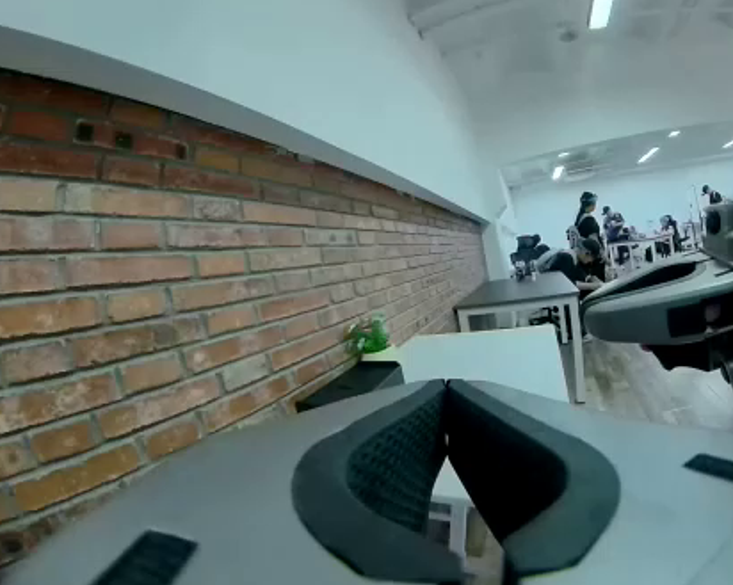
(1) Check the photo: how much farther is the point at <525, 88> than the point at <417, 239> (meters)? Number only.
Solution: 0.830
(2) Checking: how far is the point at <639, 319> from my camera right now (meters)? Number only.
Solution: 0.108
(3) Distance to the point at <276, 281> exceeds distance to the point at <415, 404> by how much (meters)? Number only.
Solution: 0.600
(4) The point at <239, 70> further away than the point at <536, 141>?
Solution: No.
